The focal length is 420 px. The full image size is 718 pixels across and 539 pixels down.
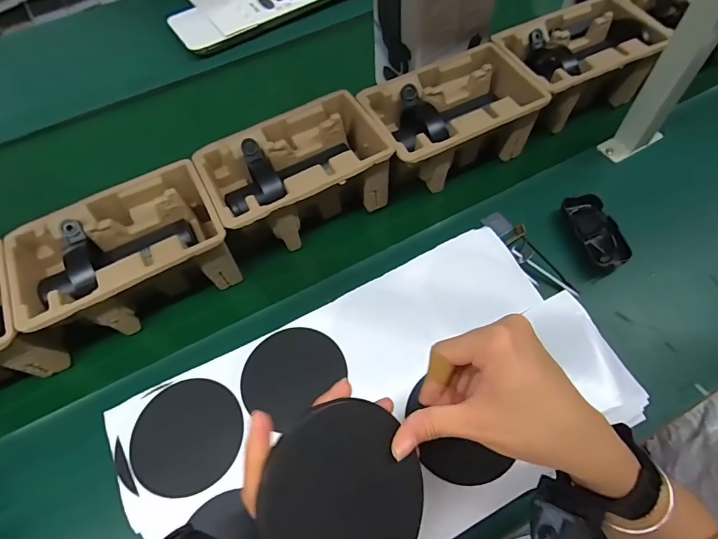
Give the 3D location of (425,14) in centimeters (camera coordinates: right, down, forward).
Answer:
(8.8, -33.3, 55.7)

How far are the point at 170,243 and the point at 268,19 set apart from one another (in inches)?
22.32

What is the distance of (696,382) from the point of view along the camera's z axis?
44.7 centimetres

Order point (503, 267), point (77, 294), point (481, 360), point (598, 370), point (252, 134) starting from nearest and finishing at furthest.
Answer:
1. point (481, 360)
2. point (598, 370)
3. point (503, 267)
4. point (77, 294)
5. point (252, 134)

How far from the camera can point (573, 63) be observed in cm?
58.2

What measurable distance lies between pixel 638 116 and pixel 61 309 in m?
0.745

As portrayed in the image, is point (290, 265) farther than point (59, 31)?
No

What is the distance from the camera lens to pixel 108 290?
45.9 centimetres

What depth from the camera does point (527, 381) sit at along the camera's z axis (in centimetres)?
23.3

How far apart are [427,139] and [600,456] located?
392 millimetres

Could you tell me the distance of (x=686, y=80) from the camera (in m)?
0.503

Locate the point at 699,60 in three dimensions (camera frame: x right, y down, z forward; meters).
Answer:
(0.399, -0.244, 0.482)

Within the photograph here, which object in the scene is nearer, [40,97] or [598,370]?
[598,370]

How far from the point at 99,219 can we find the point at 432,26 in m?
0.493

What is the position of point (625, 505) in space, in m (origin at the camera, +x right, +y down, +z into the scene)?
(0.174, 0.154, 0.262)

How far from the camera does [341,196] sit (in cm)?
59.5

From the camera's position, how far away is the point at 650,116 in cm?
55.2

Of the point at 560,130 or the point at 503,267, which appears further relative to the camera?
the point at 560,130

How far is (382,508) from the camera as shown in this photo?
0.227 metres

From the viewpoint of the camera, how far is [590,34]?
63.7cm

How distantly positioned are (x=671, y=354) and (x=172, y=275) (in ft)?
2.010

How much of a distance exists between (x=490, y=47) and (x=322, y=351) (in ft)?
1.639

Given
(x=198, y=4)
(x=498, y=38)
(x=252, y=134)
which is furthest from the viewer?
(x=198, y=4)
